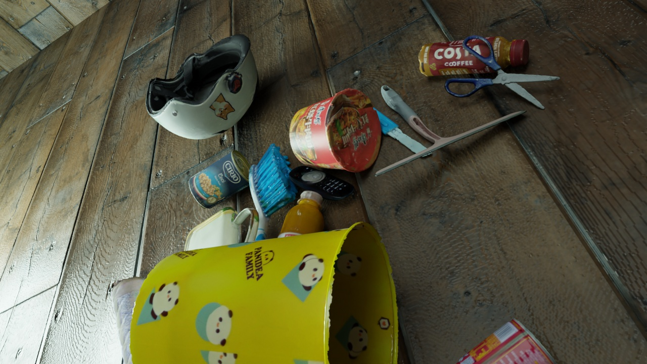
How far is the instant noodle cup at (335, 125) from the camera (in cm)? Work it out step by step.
Edge pixels: (289, 131), (381, 131)
Actual size parallel to the image plane ≈ 15.9 cm
Size in the image = 381 − 289 = 92 px
Focal length ≈ 460 px
Depth = focal length × actual size / size in the image = 460 × 15.9 / 92 = 79.5 cm
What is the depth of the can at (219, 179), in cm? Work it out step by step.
Edge pixels: (194, 198), (249, 162)
Actual size parallel to the image plane ≈ 12.9 cm
Size in the image = √((249 − 194)² + (198 − 162)²) = 66 px
Depth = focal length × actual size / size in the image = 460 × 12.9 / 66 = 89.9 cm
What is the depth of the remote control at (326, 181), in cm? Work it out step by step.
Edge pixels: (291, 170), (350, 195)
Actual size parallel to the image plane ≈ 11.0 cm
Size in the image = √((350 − 291)² + (195 − 170)²) = 64 px
Depth = focal length × actual size / size in the image = 460 × 11.0 / 64 = 79.1 cm
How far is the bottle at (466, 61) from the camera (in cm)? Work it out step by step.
Edge pixels: (419, 62), (529, 51)
Actual size parallel to the image plane ≈ 18.7 cm
Size in the image = √((529 − 419)² + (62 − 51)²) = 111 px
Depth = focal length × actual size / size in the image = 460 × 18.7 / 111 = 77.5 cm
